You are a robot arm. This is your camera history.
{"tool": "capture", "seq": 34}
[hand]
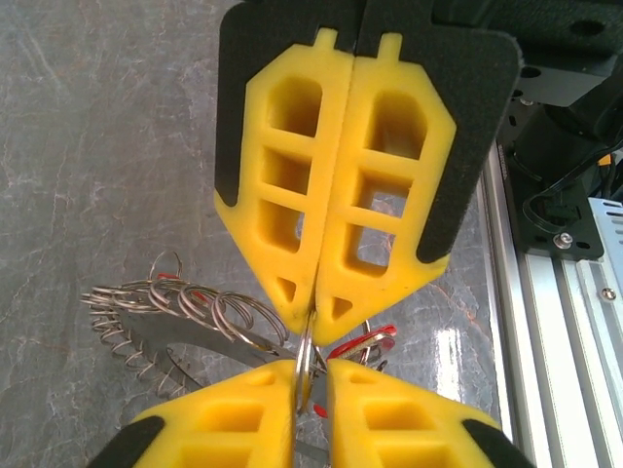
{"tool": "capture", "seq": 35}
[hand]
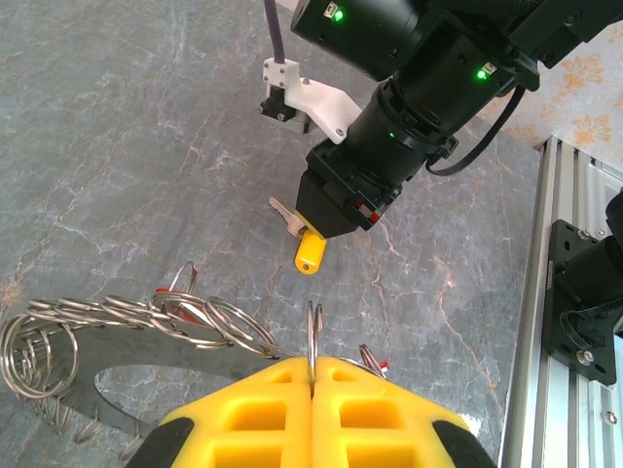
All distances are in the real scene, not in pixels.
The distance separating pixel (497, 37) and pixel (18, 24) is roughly 48 cm.
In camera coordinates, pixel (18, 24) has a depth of 41 cm.
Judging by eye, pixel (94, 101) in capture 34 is 39 cm from the camera.
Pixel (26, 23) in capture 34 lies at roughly 45 cm from the camera.
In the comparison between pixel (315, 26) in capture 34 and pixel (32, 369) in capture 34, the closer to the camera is pixel (315, 26) in capture 34.
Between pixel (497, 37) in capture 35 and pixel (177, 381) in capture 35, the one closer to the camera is pixel (497, 37) in capture 35.
